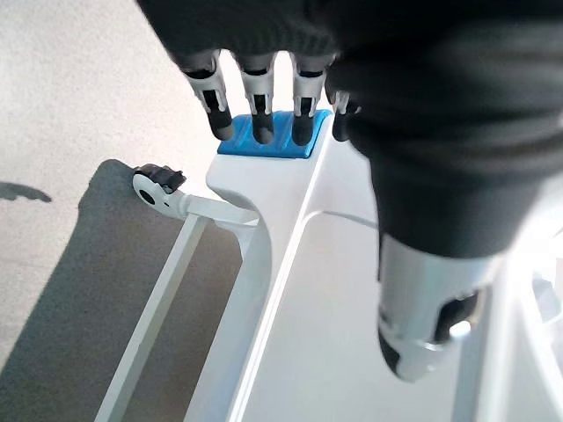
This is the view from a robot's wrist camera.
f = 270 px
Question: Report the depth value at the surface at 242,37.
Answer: About 3 inches.

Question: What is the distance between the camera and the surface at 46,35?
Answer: About 17 inches from the camera.

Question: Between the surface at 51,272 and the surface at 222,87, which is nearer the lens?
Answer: The surface at 222,87 is nearer.

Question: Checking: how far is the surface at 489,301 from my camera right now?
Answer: About 5 inches.

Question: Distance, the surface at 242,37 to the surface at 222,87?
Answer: Approximately 3 inches.

